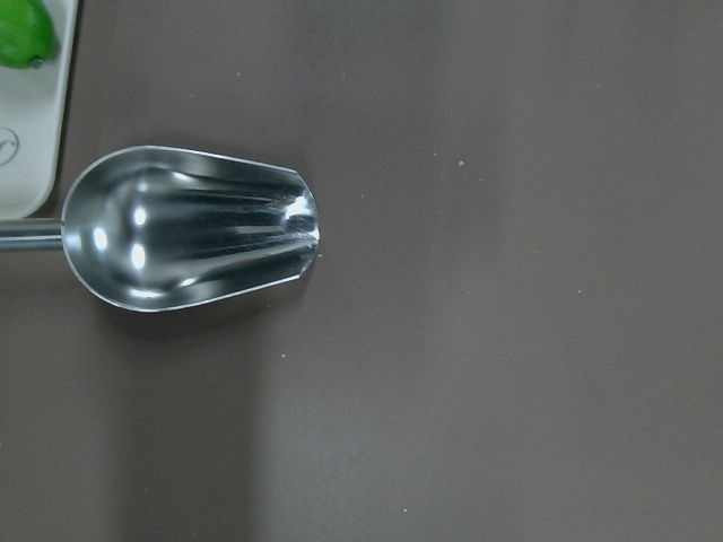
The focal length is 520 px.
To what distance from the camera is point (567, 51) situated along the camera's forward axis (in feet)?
1.17

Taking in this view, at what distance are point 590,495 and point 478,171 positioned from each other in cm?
23.7

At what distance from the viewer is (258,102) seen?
34.6 centimetres

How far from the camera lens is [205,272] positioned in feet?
1.09

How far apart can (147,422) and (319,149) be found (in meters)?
0.21

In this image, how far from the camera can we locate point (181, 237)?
1.054ft

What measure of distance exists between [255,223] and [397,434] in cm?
17.0

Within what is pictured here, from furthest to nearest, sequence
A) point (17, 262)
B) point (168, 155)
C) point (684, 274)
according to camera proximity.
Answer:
point (684, 274), point (17, 262), point (168, 155)

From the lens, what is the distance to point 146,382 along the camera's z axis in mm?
345

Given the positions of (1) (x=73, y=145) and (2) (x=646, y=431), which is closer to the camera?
(1) (x=73, y=145)

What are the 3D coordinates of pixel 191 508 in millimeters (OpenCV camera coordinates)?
(-114, 160, 348)

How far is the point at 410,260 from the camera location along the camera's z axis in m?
0.35

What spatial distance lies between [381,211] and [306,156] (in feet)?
0.20

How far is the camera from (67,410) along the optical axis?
13.49 inches

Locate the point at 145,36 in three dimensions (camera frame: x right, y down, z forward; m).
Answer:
(-0.143, -0.153, 0.342)

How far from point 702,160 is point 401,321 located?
23.7 cm

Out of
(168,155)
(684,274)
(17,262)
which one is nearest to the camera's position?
(168,155)

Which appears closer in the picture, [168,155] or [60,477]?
[168,155]

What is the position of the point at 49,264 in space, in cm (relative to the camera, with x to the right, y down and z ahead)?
(-20.5, -0.3, 34.0)

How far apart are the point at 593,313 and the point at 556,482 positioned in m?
0.12

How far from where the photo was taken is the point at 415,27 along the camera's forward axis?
35.1cm

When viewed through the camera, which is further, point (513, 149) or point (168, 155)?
point (513, 149)

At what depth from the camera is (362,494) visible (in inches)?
13.92
